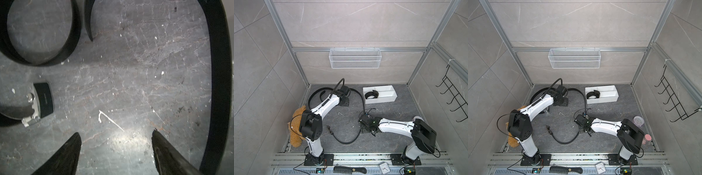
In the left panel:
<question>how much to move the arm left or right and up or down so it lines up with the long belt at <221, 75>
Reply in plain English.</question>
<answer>7.9 in to the right and 0.6 in up, then it's aligned.</answer>
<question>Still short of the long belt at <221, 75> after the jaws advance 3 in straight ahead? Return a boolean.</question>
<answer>true</answer>
